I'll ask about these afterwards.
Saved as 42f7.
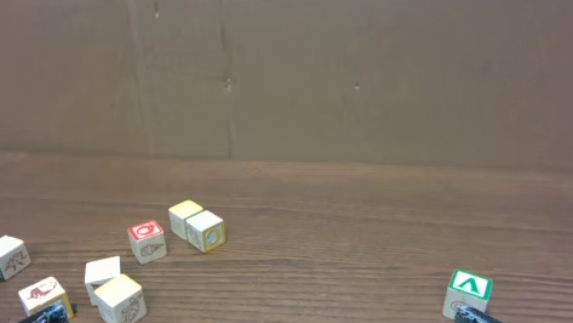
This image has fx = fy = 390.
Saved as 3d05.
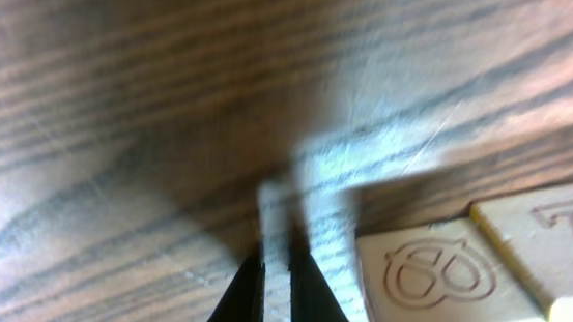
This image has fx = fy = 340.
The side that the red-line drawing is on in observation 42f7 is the left.
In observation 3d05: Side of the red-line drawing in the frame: right.
